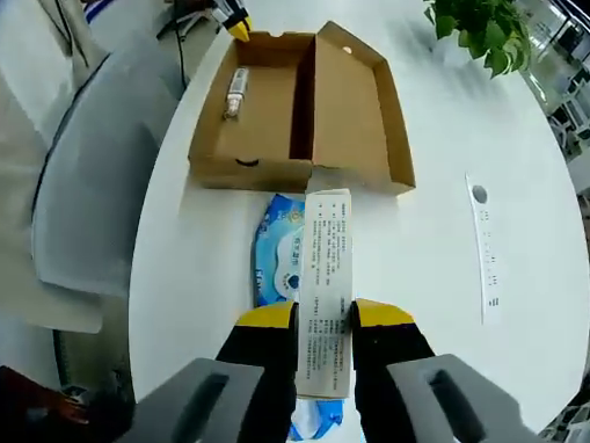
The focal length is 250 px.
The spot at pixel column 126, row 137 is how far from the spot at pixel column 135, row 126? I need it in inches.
Approx. 1.0 inches.
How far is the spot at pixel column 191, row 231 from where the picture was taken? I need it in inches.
Approx. 13.1 inches.
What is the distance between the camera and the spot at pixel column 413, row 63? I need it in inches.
Approx. 18.8 inches.
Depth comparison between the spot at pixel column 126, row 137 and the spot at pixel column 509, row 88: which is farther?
The spot at pixel column 509, row 88.
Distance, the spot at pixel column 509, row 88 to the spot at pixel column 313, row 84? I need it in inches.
Approx. 30.9 inches.
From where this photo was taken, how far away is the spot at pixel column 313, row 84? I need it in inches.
Approx. 12.8 inches.
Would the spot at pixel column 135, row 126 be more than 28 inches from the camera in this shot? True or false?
False.
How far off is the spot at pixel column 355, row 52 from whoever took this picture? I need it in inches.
Approx. 15.3 inches.
